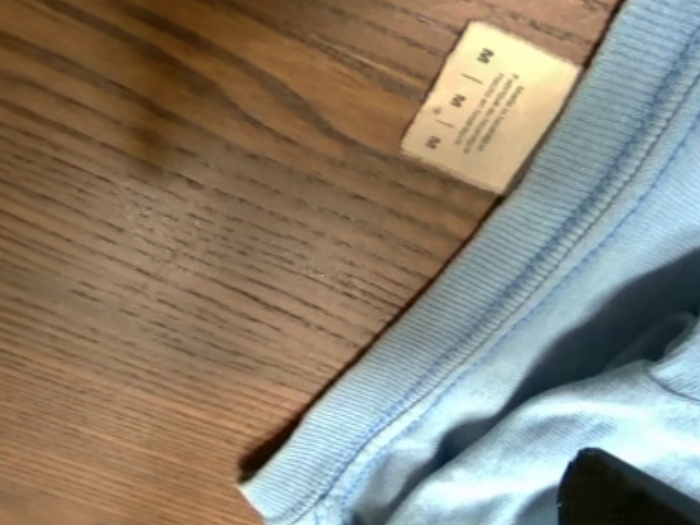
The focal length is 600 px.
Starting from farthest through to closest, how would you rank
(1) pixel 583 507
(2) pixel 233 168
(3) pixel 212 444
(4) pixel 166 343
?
1. (3) pixel 212 444
2. (4) pixel 166 343
3. (2) pixel 233 168
4. (1) pixel 583 507

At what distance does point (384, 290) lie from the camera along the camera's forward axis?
0.135 meters

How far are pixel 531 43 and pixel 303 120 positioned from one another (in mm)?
42

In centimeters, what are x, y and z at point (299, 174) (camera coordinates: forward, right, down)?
(11.9, -1.0, -1.8)

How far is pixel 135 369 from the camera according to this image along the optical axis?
0.147m

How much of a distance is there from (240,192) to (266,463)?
0.085 meters

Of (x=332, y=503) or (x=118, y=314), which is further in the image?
(x=332, y=503)

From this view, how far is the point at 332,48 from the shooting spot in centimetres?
10.5

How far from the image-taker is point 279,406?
0.509ft

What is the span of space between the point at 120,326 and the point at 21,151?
4.7cm

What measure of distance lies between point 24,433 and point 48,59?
109 millimetres

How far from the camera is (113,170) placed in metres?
0.117

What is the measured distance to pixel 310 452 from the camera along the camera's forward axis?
0.536 ft

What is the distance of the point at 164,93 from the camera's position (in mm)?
108

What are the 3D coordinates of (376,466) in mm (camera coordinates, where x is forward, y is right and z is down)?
(167, 7, 56)

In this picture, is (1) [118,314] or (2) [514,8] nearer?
(2) [514,8]

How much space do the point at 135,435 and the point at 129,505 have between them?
33 mm

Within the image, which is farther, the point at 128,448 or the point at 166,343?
the point at 128,448

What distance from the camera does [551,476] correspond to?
0.166 meters

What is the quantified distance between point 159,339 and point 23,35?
0.073 metres

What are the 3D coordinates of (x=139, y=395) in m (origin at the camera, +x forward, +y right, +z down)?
(0.152, -0.055, 0.035)

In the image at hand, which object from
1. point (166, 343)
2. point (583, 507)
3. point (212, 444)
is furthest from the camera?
point (212, 444)

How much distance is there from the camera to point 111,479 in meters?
0.172
